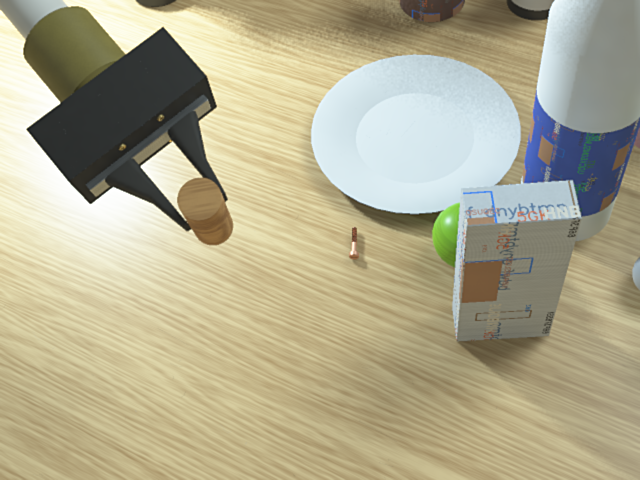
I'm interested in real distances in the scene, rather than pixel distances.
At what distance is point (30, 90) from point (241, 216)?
31.9 cm

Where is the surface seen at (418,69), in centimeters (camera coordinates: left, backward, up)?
(-10.7, -93.2, 18.5)

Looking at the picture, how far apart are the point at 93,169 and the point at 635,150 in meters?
0.541

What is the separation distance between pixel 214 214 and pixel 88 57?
150 millimetres

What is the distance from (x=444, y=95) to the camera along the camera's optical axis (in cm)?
91.8

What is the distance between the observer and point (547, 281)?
26.71 inches

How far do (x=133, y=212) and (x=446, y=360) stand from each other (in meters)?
0.350

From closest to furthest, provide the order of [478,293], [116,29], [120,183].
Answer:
[120,183] → [478,293] → [116,29]

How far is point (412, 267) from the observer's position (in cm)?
80.8

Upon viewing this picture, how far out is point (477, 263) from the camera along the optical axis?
0.654 metres

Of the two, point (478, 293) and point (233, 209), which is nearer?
point (478, 293)

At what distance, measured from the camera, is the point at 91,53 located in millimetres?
612

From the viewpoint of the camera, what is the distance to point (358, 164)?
2.867 ft

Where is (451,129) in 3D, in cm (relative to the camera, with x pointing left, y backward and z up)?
(-13.6, -89.2, 11.4)

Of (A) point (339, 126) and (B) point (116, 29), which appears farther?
(B) point (116, 29)

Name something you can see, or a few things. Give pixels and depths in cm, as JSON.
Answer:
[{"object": "box", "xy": [512, 258], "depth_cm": 65.0}]

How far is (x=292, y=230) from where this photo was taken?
844 mm

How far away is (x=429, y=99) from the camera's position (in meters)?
0.918
